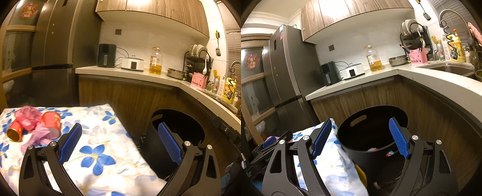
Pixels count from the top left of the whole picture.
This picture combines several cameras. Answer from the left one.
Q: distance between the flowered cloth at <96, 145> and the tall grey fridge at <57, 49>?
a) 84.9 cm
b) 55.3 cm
a) 84.9 cm
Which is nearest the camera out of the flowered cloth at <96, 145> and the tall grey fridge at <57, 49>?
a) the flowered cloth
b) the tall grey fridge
a) the flowered cloth
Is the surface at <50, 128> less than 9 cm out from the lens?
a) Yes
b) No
b) No
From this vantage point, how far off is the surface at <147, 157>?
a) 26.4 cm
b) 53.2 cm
a) 26.4 cm
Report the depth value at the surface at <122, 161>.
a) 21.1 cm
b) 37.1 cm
a) 21.1 cm
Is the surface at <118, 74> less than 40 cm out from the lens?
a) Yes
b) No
b) No
